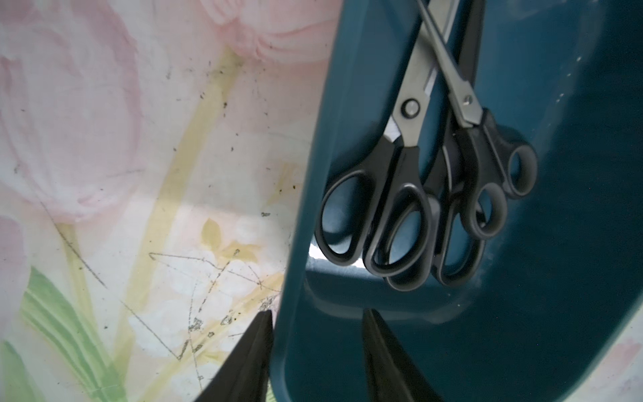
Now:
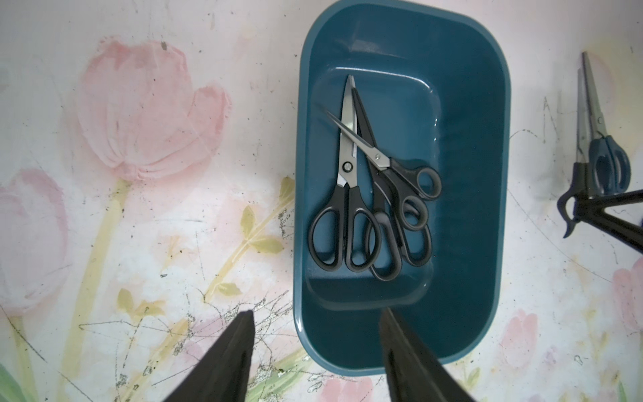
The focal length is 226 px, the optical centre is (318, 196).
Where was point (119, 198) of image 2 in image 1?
[221, 82]
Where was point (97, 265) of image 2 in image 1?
[180, 179]
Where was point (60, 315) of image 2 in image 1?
[126, 235]
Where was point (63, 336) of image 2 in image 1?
[129, 262]
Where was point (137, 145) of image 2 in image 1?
out of view
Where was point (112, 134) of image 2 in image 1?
out of view
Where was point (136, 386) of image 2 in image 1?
[211, 333]
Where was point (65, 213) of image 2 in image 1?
[138, 87]
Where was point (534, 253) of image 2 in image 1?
out of view
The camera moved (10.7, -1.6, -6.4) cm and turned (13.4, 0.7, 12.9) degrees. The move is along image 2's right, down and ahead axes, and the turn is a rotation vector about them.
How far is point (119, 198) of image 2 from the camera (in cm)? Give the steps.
In image 1: (221, 82)
Lens distortion: small, but non-square pixels can throw off triangulation
Depth ≈ 18.7 cm
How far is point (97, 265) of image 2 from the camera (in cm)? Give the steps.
In image 1: (180, 179)
Lens distortion: small
With the camera's turn undone = (180, 179) rotated by (-13.4, -0.7, -12.9) degrees = (178, 265)
Disparity in x = 178 - 97 = 81 px
Pixels from centre = 178 - 318 = -140 px
Depth = (focal length · move right - pixels from centre · move ahead) / disparity = (226 · 10.7 - (-140) · (-6.4)) / 81 = (2418.2 - 896) / 81 = 1522.2 / 81 = 18.8 cm
